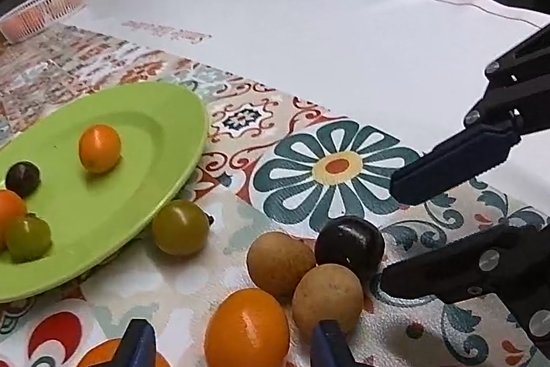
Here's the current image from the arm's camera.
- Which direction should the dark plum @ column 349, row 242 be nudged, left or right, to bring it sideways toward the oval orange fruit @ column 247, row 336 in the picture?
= left
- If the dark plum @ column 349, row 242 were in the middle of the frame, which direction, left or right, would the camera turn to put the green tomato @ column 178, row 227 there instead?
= left
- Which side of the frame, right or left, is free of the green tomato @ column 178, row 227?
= right
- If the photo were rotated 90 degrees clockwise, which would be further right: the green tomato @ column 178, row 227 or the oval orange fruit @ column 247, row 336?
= the green tomato
